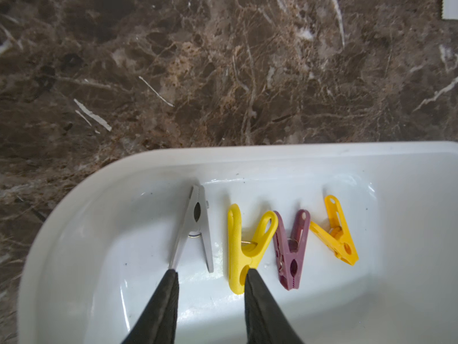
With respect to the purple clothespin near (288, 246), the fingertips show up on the left side of the frame.
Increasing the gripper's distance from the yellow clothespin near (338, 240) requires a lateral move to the left.
